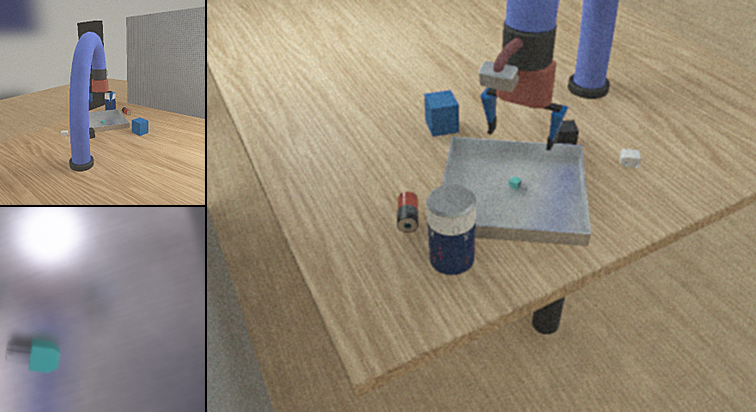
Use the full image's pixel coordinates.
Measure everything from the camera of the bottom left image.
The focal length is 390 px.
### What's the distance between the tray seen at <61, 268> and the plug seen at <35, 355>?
5.6 cm.

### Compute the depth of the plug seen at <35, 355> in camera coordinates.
23.7 cm.

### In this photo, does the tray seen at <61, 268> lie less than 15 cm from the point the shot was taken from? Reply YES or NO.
NO.

